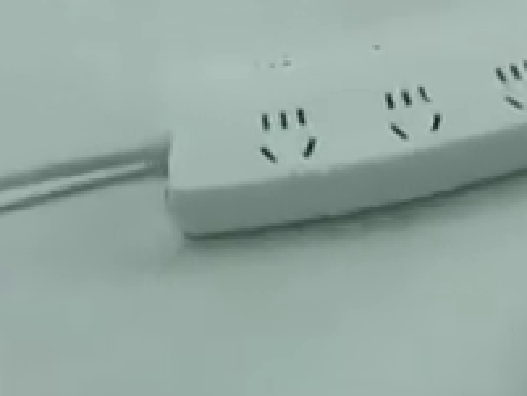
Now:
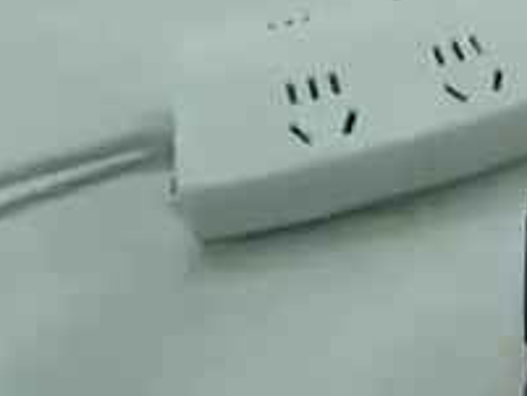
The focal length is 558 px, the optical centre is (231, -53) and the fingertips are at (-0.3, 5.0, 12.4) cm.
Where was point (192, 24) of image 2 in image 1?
[197, 62]
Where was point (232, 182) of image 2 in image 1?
[211, 187]
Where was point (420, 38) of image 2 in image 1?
[377, 84]
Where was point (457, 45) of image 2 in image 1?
[407, 93]
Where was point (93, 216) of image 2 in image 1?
[96, 217]
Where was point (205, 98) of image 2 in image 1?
[198, 122]
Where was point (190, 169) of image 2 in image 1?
[181, 178]
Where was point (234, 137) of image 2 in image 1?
[217, 153]
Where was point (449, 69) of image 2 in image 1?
[397, 112]
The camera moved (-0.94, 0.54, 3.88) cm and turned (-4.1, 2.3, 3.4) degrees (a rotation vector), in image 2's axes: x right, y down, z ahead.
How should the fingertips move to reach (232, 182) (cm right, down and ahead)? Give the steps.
Match in image 1: (211, 187)
Lens distortion: too large to triangulate
Depth ≈ 13.6 cm
Right of the camera ≈ 0.0 cm
Down from the camera ≈ 6.1 cm
From the fingertips = (right, down, depth) − fingertips = (0.0, 6.1, 13.6) − (-0.3, 5.0, 12.4) = (0.3, 1.1, 1.2) cm
Between the fingers? maybe
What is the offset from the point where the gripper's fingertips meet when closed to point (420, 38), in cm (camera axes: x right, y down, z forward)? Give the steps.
Match in image 1: (377, 84)
Lens distortion: small
Without the rotation = (377, 84) rotated by (4.1, -2.3, -3.4) degrees = (358, 33)
Shift in x = 358 − 420 = -62 px
Pixels from centre = 358 − 231 = 127 px
Depth = (focal length × move right − pixels from centre × move ahead) / shift = (558 × (-0.94) − 127 × 3.88) / (-62) = (-524.52 − 492.76) / (-62) = -1017.28 / (-62) = 16.4 cm
Right of the camera ≈ 5.9 cm
Down from the camera ≈ 2.8 cm
From the fingertips = (right, down, depth) − fingertips = (5.9, 2.8, 16.4) − (-0.3, 5.0, 12.4) = (6.2, -2.2, 4.0) cm
Between the fingers? no
